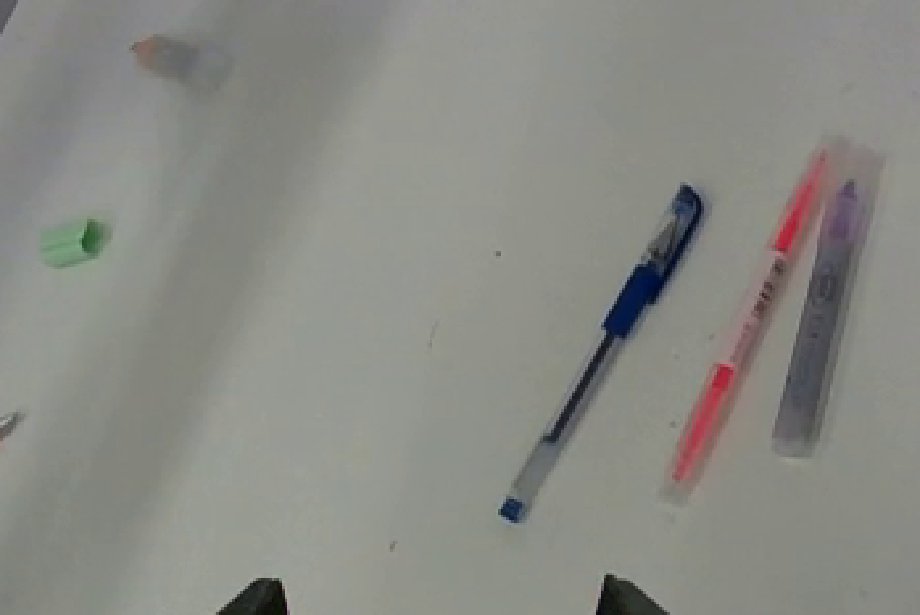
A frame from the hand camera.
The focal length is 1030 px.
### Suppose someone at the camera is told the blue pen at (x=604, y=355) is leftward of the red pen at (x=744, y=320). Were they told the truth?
yes

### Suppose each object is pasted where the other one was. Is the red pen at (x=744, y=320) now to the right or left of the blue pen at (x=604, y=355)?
left

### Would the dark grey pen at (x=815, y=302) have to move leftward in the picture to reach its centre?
yes

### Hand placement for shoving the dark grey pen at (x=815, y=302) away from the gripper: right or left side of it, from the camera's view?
left

